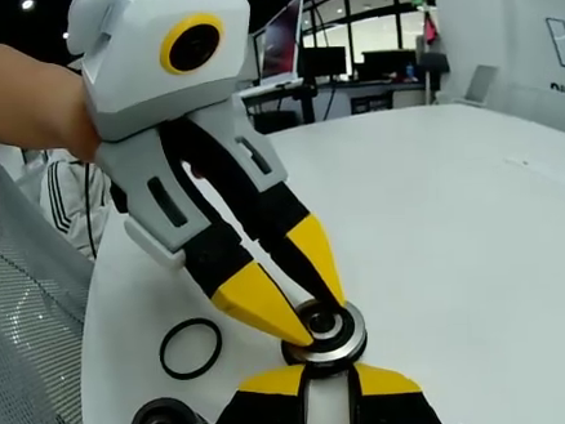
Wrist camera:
> The spot at (495, 206) or the spot at (452, 331), which one's closer?
spot at (452, 331)
> The spot at (138, 318) — depth in cm? Round it. Number only.
18
> How far away does the spot at (370, 159) sit from the point where this was shot in cm? Round it. Number only.
38
> Check whether the distance from the camera to the spot at (279, 68) exceeds 100 centimeters.
No
> Can you tell me which is farther away, the spot at (319, 284) or the spot at (519, 106)?
spot at (519, 106)
> Find the distance between the spot at (452, 331) and the spot at (319, 284). Report lengths in cm. Round it. Number only.
8
